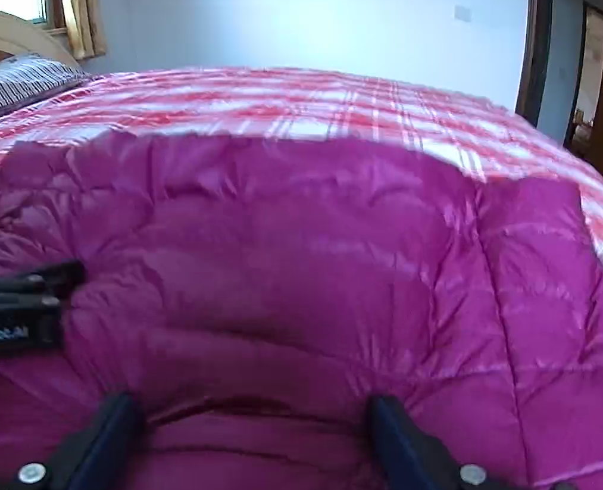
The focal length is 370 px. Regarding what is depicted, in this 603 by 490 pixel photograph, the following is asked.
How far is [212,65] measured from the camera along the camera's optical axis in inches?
81.03

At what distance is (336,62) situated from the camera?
1.99 m

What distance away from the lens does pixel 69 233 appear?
169 millimetres

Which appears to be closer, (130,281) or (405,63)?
(130,281)

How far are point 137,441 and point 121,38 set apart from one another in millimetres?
2632

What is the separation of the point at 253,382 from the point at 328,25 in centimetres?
224.0

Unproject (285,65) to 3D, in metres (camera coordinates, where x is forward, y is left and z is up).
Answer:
(2.036, 0.063, 1.098)

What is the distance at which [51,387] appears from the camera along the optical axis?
0.09 meters

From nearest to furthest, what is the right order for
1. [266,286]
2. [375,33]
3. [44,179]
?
1. [266,286]
2. [44,179]
3. [375,33]

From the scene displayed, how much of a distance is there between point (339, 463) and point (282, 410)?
0.077 ft

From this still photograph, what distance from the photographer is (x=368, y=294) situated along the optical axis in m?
0.13

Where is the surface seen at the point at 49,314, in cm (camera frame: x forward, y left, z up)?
(9.9, 8.4, -2.1)

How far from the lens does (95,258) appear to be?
0.510 ft

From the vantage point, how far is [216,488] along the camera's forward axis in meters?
0.07

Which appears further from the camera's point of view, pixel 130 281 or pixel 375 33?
pixel 375 33

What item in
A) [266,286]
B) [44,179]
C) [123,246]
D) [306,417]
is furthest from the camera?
[44,179]

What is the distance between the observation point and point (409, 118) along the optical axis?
22.26 inches

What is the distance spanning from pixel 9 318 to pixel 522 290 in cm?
20.7

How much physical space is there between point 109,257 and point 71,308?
3.5cm

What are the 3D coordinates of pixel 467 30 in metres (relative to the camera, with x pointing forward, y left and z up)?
(1.756, -1.026, 1.322)

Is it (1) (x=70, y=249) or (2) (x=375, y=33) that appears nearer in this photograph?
(1) (x=70, y=249)

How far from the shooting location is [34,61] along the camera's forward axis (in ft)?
3.31

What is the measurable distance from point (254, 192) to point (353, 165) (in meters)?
0.05
